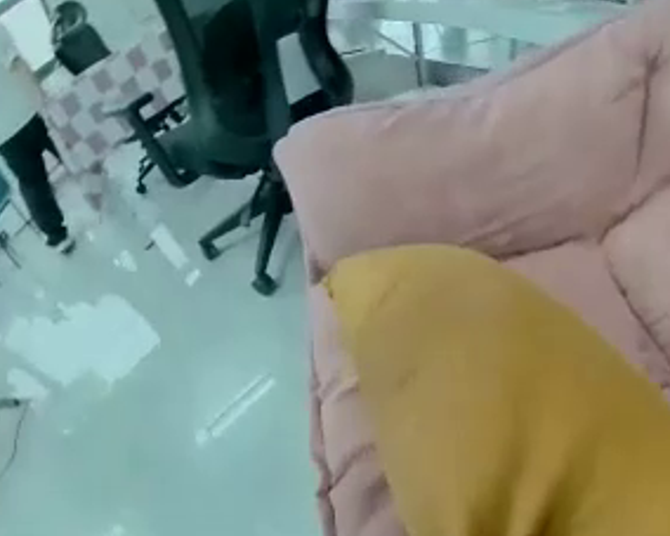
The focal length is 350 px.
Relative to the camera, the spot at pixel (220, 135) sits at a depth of 95 centimetres.
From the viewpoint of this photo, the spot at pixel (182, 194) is 190 centimetres away.
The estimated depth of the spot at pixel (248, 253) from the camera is 138 centimetres.
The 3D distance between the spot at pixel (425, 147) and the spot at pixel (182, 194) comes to 174 centimetres.
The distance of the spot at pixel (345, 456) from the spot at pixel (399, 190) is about 27 centimetres.
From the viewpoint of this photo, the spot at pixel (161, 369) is 117 centimetres away.
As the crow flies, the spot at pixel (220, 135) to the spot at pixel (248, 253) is 50 centimetres.
